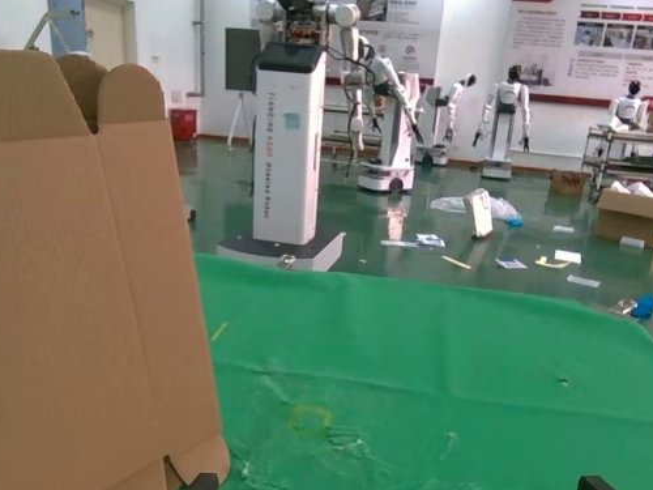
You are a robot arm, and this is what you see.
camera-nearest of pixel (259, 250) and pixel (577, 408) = pixel (577, 408)
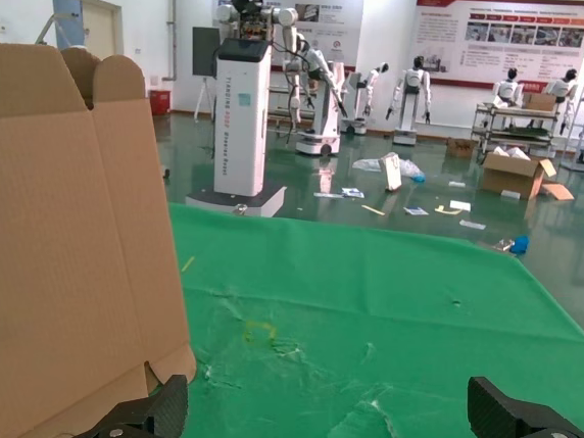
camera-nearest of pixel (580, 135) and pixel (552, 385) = pixel (552, 385)
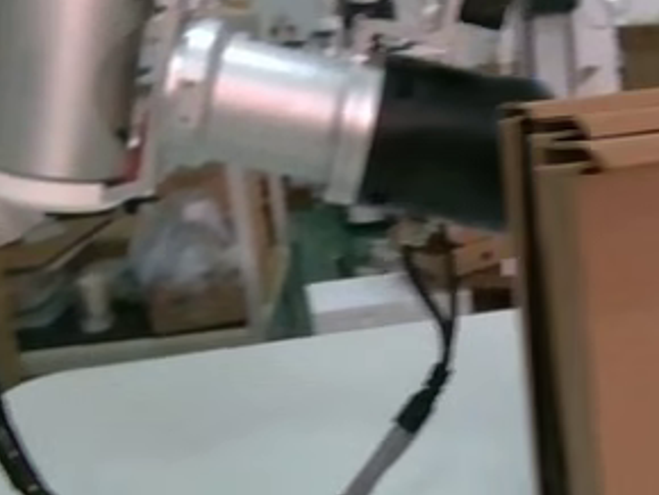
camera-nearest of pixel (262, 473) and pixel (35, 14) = pixel (35, 14)
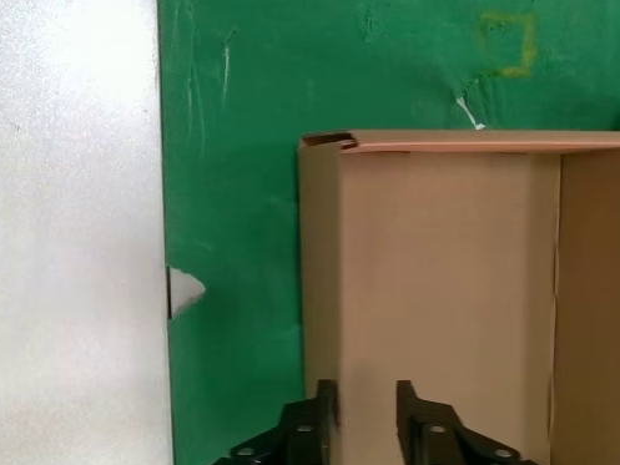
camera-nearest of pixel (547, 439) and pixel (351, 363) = pixel (351, 363)
